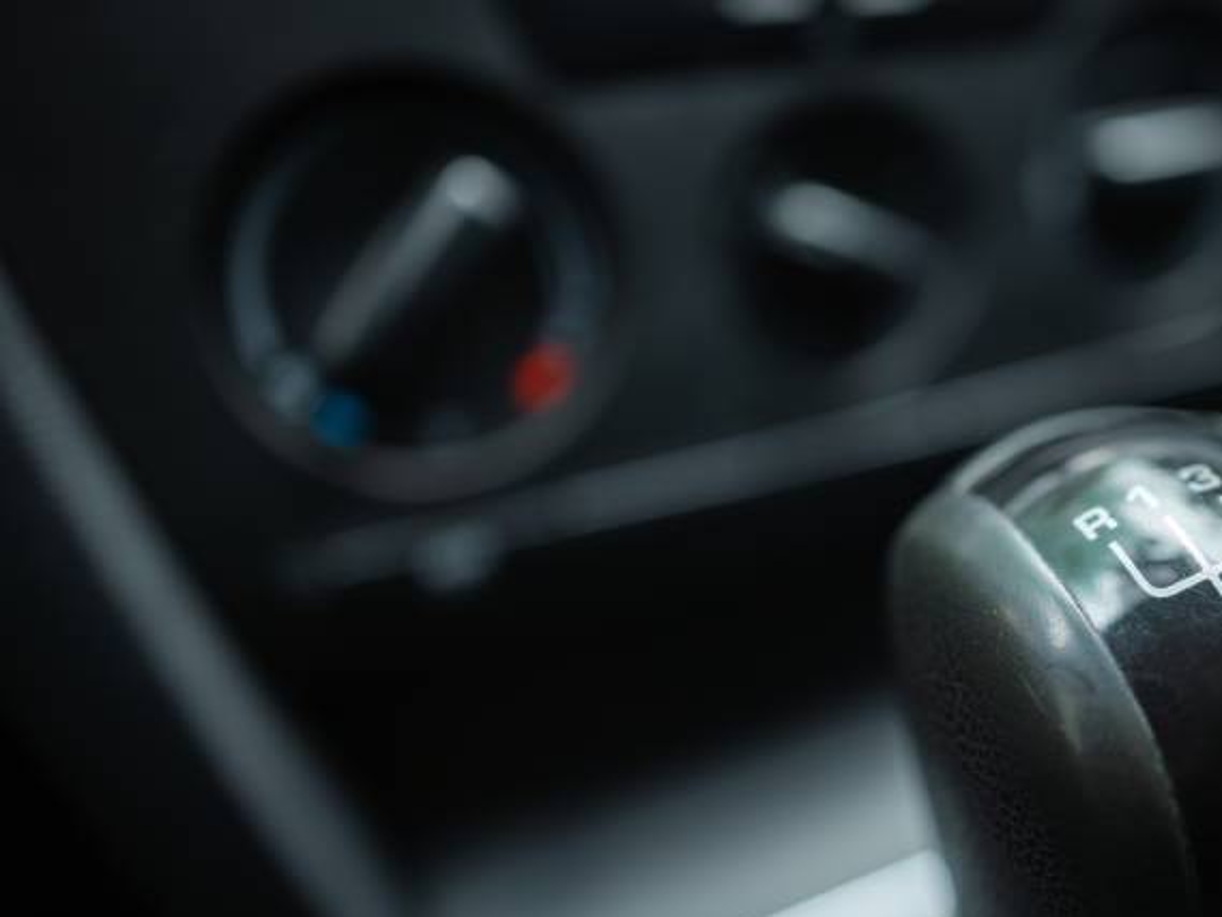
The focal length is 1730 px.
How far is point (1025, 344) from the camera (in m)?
0.301
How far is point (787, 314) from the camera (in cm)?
28.4
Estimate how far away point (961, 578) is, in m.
0.174
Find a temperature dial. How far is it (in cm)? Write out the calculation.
Position in the image: (415, 299)
Edges: (355, 110), (475, 488)
Size in the image = sqrt((475 - 355)^2 + (488 - 110)^2) = 397 px
Actual size: about 5.9 cm
Depth = focal length * actual size / size in the image = 1730 * 5.9 / 397 = 25.7 cm
